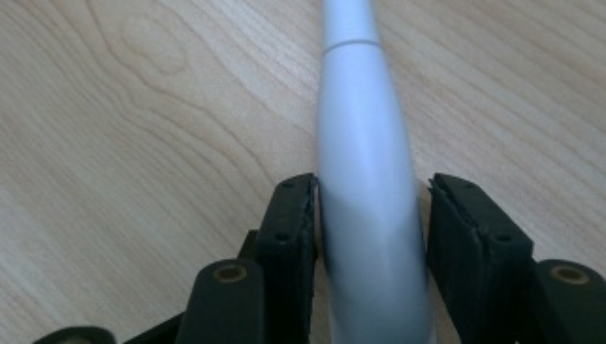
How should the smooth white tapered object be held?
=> Gently but firmly, around its thicker part.
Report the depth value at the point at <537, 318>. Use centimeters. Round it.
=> 6
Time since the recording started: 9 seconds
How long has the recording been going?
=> The recording has been going for 9 seconds.
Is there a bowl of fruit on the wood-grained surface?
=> No, there isn't.
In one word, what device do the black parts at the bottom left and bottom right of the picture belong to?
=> Gripper
